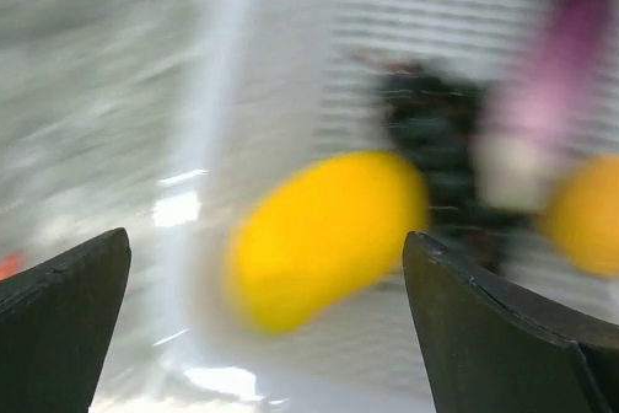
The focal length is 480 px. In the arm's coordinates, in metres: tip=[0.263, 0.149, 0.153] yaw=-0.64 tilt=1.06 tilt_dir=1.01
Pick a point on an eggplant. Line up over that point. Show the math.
Eggplant: pixel (532, 112)
Going straight down, the gripper lands at: (291, 252)
Error right in the image ≈ 0.120 m
Error up in the image ≈ 0.075 m
Image right, in the arm's axes = (cos(yaw), sin(yaw)) = (cos(-0.64), sin(-0.64)) = (0.802, -0.597)
Image up, in the arm's axes = (-sin(yaw), cos(yaw)) = (0.597, 0.802)
Move = error right * image right + error up * image up = 0.120 * (0.802, -0.597) + 0.075 * (0.597, 0.802) = (0.141, -0.011) m
Target = tip + move = (0.263, 0.149) + (0.141, -0.011) = (0.404, 0.138) m
Length of the move = sqrt(0.141^2 + (-0.011)^2) = 0.141 m
Lined up already (within 0.02 m)? 0.141 >= 0.02, so no
